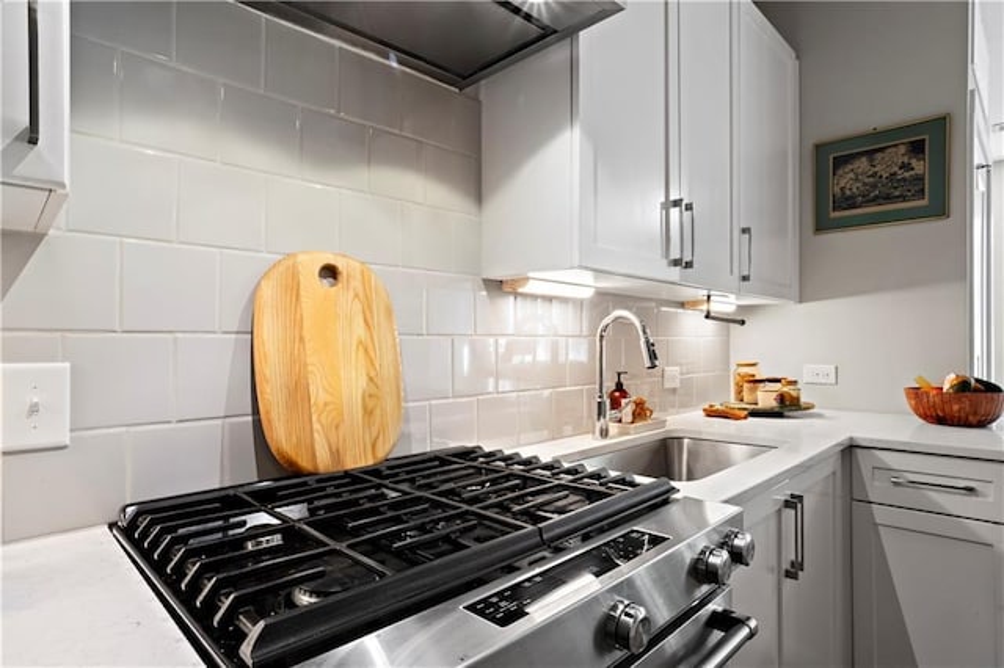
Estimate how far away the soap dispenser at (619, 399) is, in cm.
177.6
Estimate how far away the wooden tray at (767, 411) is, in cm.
222.9
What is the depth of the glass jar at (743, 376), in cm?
243.8
